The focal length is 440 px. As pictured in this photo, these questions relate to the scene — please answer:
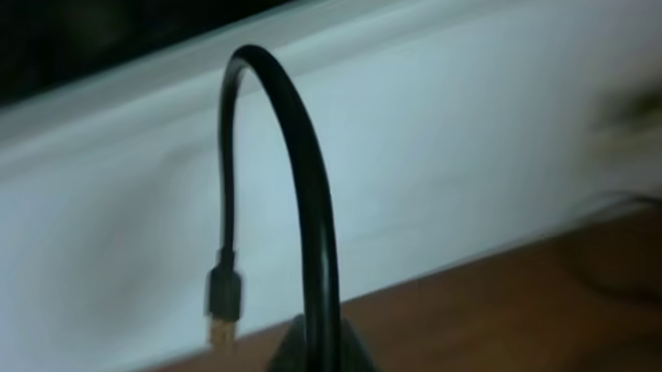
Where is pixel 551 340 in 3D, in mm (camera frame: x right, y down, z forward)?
(255, 178, 505)

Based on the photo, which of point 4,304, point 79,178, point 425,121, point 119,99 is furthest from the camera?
point 4,304

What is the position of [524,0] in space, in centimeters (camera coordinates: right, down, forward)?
(14.7, -14.1, 32.6)

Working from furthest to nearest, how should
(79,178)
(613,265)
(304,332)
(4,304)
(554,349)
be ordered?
(613,265) → (554,349) → (4,304) → (79,178) → (304,332)

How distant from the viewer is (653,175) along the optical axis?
56.3 centimetres

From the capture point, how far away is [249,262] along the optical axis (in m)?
0.481

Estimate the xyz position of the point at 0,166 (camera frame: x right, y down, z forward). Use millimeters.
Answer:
(-248, -15, 319)

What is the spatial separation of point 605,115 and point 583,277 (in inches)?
8.32

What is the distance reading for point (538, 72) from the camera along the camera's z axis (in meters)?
0.382

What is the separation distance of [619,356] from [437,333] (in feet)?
0.640

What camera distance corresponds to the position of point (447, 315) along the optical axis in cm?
55.1

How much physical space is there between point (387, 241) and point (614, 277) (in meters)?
0.284

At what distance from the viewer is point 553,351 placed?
19.58 inches

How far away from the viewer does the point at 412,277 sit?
59.5 cm

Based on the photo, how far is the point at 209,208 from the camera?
403mm

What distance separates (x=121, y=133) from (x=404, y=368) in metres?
0.409

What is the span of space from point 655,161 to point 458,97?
1.102ft

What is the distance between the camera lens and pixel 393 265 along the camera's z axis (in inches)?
22.21

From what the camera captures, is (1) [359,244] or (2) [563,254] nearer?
(1) [359,244]

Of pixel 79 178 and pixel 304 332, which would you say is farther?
pixel 79 178

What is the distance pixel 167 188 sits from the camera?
37.2cm

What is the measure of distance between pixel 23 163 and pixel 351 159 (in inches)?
10.36
